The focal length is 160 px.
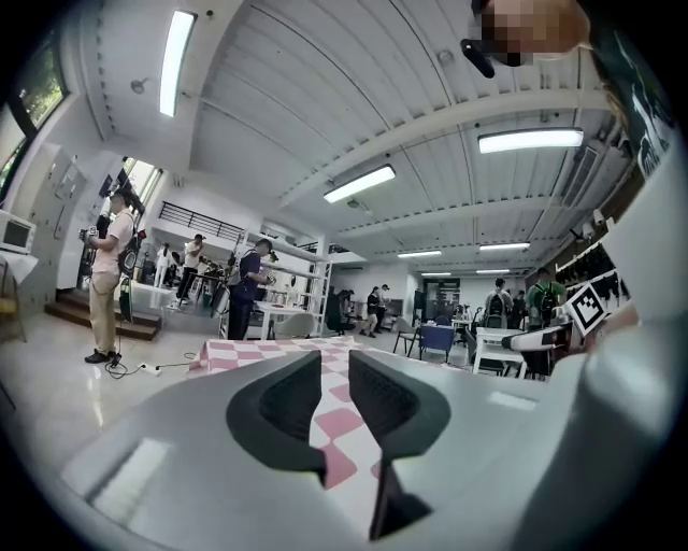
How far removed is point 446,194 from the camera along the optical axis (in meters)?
2.311

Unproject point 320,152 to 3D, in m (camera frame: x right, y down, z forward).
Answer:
(-0.241, -1.666, 1.966)

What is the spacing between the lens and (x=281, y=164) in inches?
88.49

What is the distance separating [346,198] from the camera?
3.003m

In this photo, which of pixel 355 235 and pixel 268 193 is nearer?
pixel 268 193

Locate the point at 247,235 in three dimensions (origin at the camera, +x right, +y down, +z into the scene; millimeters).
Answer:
(-1446, -578, 2373)

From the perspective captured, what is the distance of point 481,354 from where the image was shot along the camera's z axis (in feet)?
4.055

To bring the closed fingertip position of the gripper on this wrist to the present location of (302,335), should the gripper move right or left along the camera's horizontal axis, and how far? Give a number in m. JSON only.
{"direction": "left", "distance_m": 0.413}

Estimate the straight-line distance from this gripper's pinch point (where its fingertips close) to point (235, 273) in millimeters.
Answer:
2103

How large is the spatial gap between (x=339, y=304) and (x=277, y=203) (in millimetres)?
2682

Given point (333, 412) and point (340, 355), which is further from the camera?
point (340, 355)

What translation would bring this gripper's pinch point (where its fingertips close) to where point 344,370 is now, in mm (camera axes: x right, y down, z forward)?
(13, 271, 369)

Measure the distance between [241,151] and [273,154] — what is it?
0.537 m

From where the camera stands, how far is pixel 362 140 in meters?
1.693

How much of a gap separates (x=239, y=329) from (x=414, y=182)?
3.312m

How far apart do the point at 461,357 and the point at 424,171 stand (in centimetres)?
394.8

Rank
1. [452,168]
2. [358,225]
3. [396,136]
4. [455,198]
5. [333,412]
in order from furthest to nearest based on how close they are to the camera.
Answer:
[358,225]
[455,198]
[452,168]
[396,136]
[333,412]

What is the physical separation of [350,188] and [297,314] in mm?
1823

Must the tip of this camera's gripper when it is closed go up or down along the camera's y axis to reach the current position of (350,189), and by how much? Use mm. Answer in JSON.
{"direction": "up", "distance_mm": 1226}

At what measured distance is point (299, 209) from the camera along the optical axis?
3.644 meters

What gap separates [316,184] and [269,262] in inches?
61.28

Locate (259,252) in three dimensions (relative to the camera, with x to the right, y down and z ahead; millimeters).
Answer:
(-1100, -264, 2136)

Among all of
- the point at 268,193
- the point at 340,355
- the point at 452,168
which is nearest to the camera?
the point at 340,355

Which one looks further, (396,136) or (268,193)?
(268,193)

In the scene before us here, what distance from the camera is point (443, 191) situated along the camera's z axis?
7.429ft

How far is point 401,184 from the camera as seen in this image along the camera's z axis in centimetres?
236.9

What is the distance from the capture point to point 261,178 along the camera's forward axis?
8.548ft
